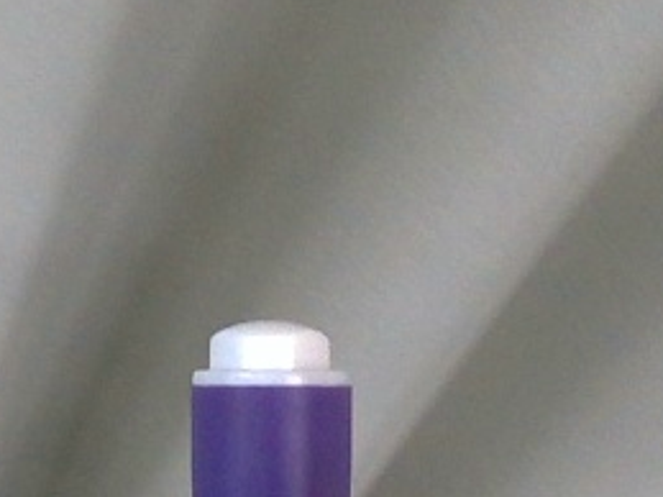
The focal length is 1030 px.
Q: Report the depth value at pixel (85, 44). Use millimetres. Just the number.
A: 252
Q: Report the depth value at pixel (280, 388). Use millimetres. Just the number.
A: 92
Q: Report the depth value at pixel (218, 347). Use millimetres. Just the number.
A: 99
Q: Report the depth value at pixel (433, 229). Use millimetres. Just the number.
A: 309
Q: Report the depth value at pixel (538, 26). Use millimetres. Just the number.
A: 283
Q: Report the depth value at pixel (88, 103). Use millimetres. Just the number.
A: 261
